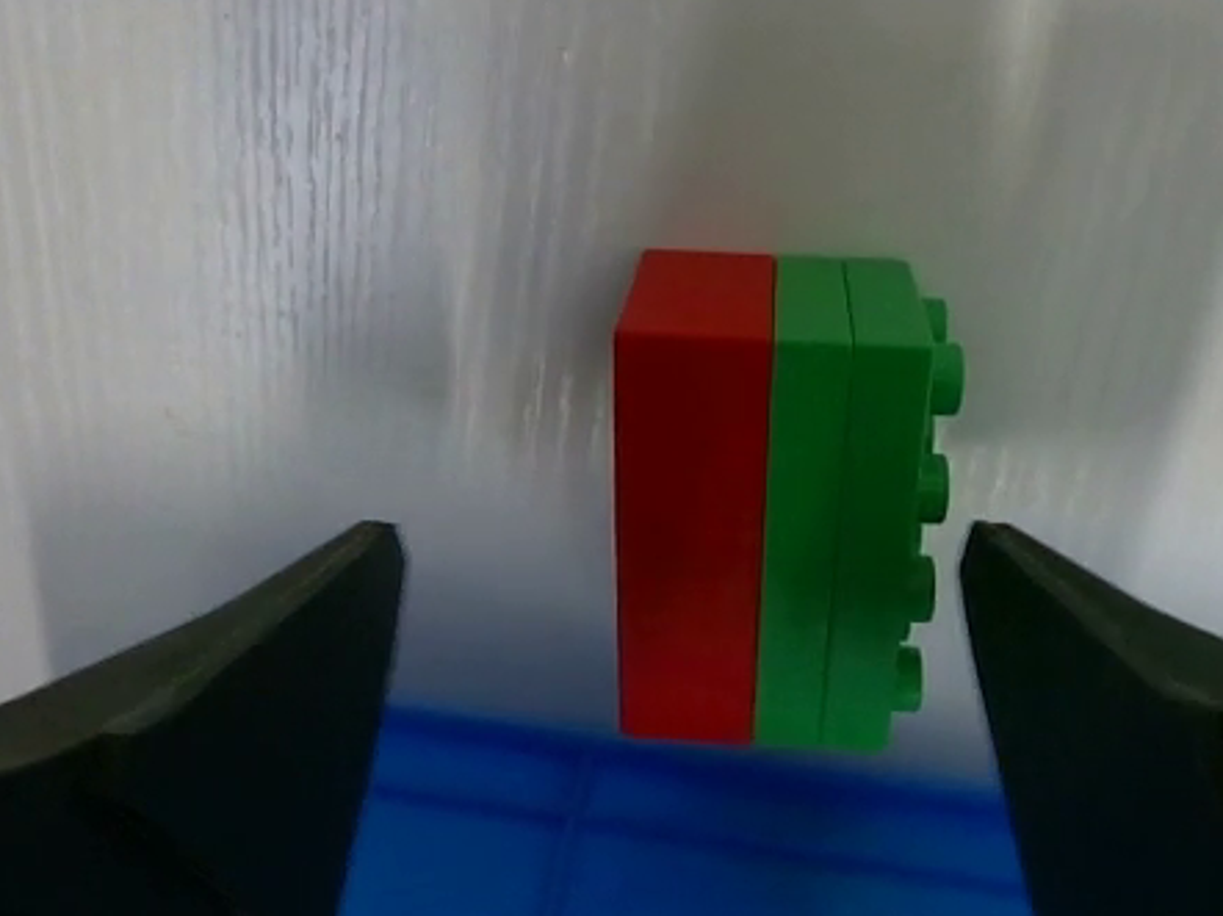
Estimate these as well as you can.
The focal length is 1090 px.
The longest measurement of the green brick located at (809,380) is around 6.8 centimeters.
The green brick located at (809,380) lies at roughly 12.9 centimeters from the camera.
